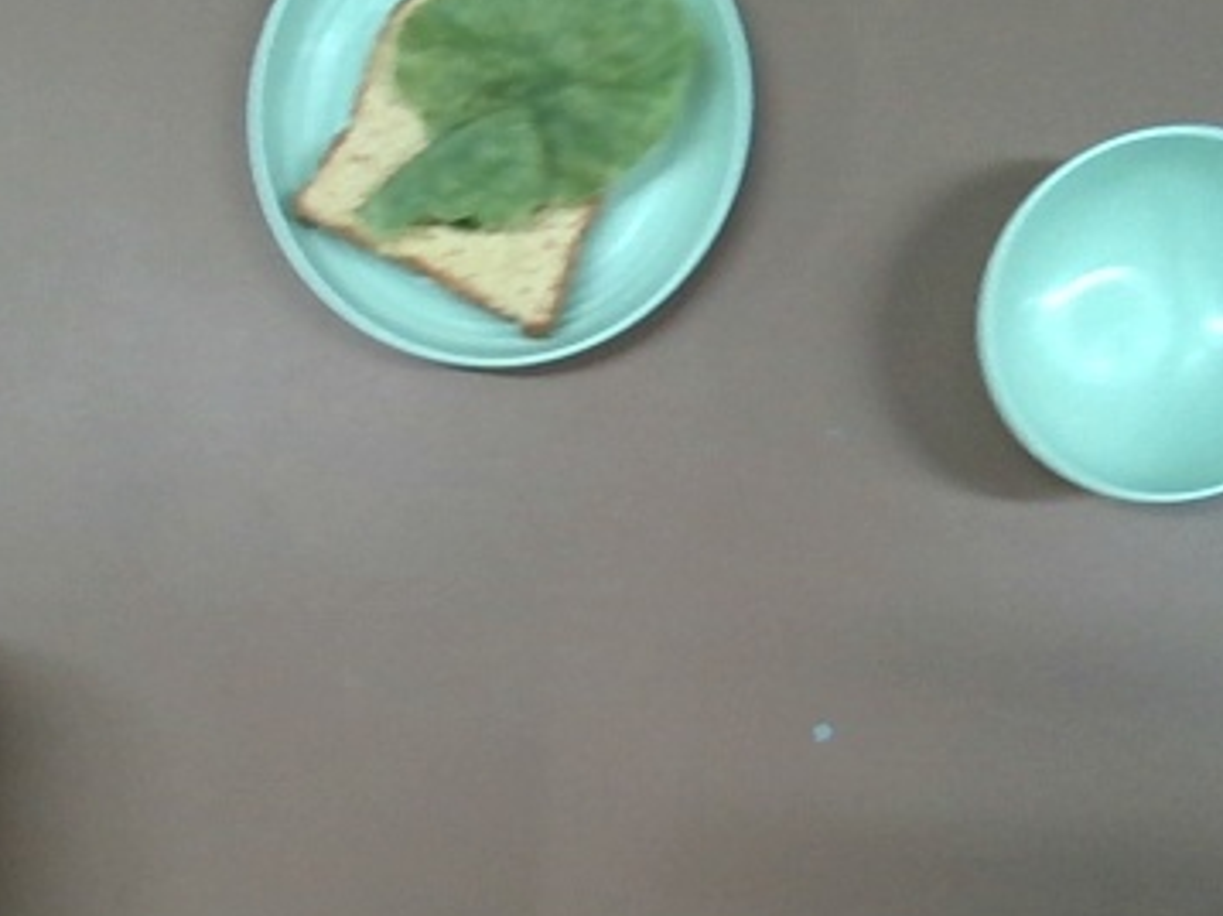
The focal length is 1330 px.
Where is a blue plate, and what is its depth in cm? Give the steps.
Position in the image: (661, 223)
Opposite edges: (247, 111), (753, 111)
Size in pixels = 753 − 247 = 506 px
Physical size ≈ 20.3 cm
Depth = focal length × physical size / size in pixels = 1330 × 20.3 / 506 = 53.4 cm
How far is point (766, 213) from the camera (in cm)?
54.1
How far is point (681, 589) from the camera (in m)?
0.560
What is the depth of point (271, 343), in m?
0.566
